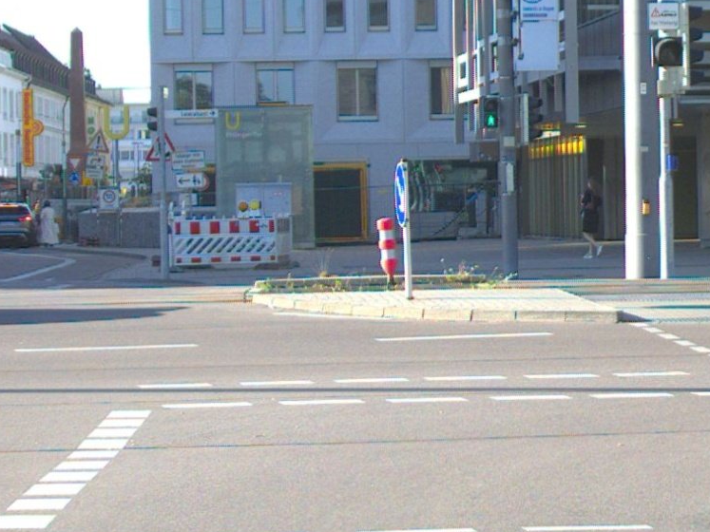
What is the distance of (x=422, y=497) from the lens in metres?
14.9

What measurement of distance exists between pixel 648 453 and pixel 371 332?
1073 cm

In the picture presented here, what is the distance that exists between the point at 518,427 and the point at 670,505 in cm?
448

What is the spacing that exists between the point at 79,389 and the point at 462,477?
690 cm

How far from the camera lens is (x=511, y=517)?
1398 centimetres

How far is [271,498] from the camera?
14978 mm

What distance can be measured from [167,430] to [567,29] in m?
48.2

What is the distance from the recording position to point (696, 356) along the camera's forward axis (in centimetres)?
2472

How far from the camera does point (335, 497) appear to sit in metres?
14.9

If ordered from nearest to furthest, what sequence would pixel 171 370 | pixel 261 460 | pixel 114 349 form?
pixel 261 460
pixel 171 370
pixel 114 349

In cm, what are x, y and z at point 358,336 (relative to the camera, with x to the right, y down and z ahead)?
(4, 59, 2714)

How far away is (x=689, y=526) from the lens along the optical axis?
13.8 meters

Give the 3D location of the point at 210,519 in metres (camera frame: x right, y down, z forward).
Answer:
(-0.62, 1.08, 14.07)

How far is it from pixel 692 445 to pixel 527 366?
6.18 m

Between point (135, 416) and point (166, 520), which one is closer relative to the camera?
point (166, 520)

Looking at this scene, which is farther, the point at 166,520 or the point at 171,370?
the point at 171,370

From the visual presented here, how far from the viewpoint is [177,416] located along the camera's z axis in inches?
782

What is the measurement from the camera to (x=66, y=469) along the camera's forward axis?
54.4ft

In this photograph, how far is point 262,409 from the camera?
67.1 ft

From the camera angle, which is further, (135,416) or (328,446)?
(135,416)

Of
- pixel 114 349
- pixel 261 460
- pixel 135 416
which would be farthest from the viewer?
pixel 114 349

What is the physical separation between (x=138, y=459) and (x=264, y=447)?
91cm

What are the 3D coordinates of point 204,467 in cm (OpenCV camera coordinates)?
(-76, 101, 1655)
